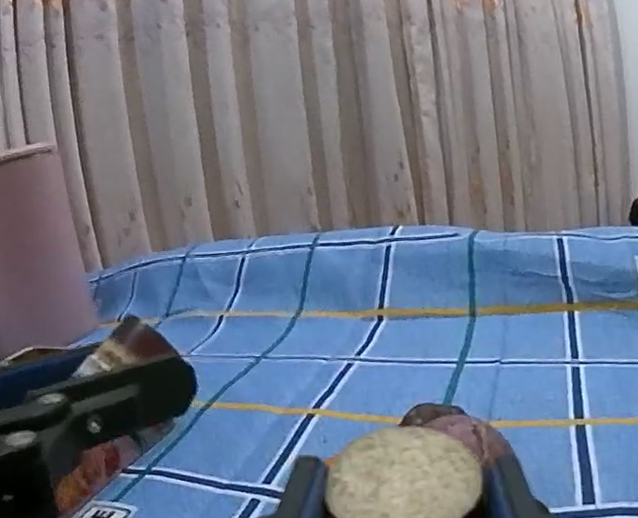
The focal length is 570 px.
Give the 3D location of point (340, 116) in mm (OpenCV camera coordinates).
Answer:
(53, -392, 1541)

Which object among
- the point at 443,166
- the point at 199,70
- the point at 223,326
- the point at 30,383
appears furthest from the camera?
the point at 443,166

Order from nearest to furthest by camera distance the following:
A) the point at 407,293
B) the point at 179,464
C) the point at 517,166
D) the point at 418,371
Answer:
1. the point at 179,464
2. the point at 418,371
3. the point at 407,293
4. the point at 517,166

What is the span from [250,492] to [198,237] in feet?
3.549

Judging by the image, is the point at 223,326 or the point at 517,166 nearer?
the point at 223,326

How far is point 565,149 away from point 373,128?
970 millimetres

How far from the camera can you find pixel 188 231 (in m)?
1.290

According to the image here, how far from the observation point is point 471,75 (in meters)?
1.778

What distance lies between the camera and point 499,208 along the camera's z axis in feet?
6.192

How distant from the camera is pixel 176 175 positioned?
126.9cm

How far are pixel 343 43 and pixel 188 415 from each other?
1.364m

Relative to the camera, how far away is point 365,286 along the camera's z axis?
49.9 cm

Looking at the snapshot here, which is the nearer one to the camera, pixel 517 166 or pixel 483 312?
pixel 483 312

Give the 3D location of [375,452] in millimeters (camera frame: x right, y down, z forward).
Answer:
(12, 42, 118)

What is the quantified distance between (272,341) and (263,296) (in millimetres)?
81

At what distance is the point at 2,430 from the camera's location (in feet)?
0.358

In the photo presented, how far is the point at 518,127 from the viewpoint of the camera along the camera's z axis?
6.474ft

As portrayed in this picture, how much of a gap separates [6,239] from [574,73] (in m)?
2.185

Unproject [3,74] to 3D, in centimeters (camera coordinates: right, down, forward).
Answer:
(-65.9, -39.3, 100.7)

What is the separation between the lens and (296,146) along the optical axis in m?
1.462

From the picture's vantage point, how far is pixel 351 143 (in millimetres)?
1574

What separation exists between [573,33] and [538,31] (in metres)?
0.232
